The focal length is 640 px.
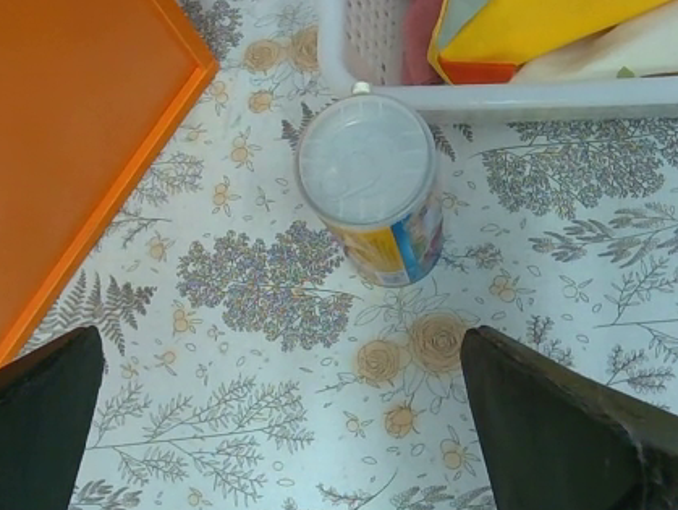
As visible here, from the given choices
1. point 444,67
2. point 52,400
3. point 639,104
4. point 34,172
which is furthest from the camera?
point 34,172

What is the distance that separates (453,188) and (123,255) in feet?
0.799

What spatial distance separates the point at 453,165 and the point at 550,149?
0.062 meters

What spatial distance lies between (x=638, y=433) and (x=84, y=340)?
0.104 metres

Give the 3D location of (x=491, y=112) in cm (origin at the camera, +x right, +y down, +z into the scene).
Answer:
(7.8, -7.3, 33.4)

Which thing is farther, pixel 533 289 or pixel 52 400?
pixel 533 289

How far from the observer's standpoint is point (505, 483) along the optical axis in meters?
0.126

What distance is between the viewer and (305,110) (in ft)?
1.528

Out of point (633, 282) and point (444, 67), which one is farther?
point (633, 282)

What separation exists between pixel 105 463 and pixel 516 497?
377mm

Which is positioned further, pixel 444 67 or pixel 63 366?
pixel 444 67

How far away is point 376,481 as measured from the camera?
0.393 meters

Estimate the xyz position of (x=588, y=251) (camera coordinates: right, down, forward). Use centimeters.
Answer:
(15.3, -0.2, 40.5)

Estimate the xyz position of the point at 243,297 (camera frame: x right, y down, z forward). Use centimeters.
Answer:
(-6.7, 2.9, 43.8)

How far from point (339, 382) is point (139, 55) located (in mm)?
254

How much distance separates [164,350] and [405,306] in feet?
0.561

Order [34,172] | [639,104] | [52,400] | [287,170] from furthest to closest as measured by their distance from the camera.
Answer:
1. [287,170]
2. [34,172]
3. [639,104]
4. [52,400]

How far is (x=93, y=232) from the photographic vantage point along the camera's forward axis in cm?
46.2

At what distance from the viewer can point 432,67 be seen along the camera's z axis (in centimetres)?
38.0

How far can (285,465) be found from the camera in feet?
1.328

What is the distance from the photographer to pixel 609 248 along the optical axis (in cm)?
40.3

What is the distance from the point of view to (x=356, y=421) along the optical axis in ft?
1.325

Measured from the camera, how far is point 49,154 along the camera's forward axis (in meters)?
0.394
